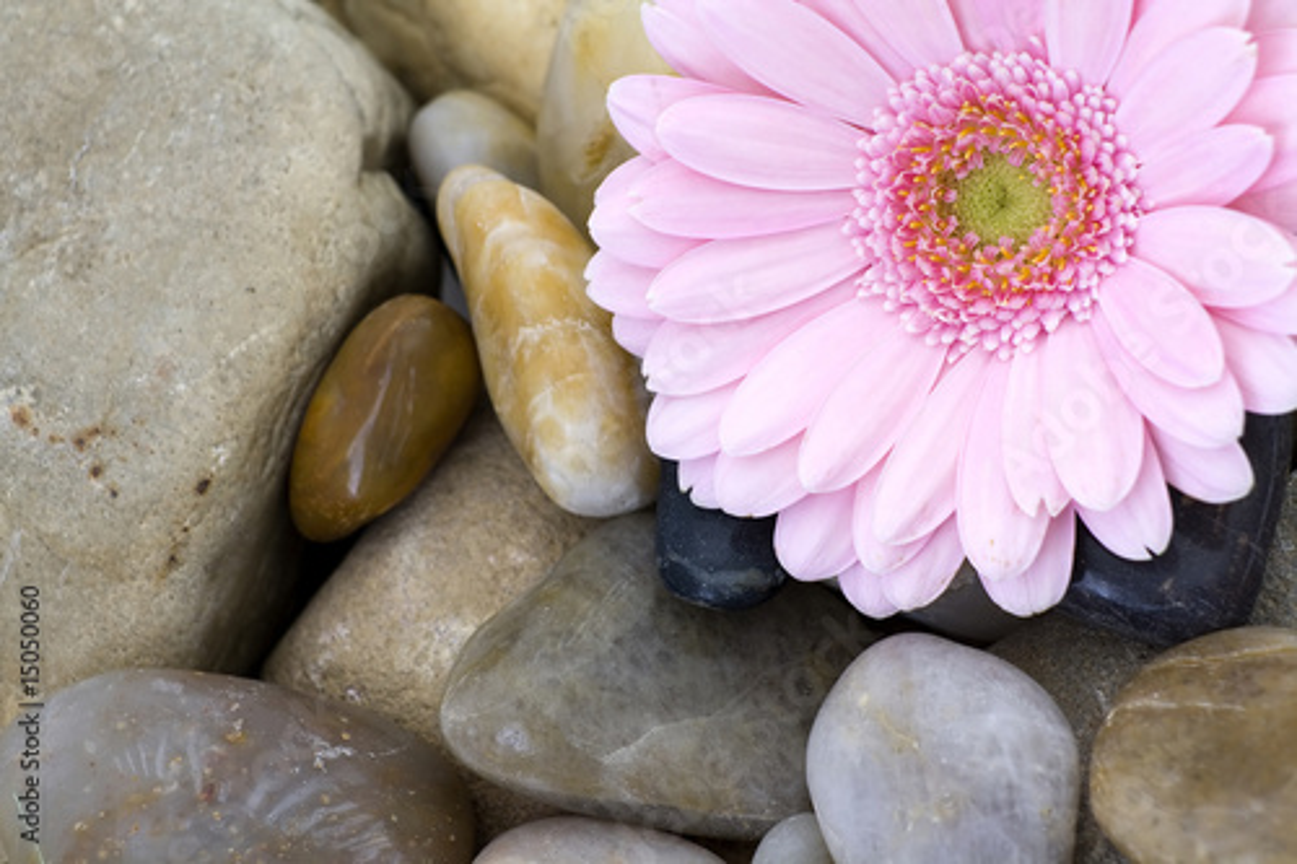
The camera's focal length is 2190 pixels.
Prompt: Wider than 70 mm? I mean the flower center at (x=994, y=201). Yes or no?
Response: no

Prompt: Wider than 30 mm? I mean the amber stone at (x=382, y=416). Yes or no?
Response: no

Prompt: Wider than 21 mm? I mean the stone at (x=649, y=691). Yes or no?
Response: yes

